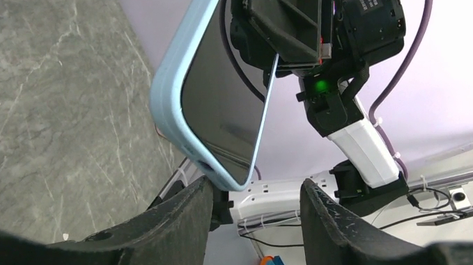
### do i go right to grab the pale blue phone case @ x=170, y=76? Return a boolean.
False

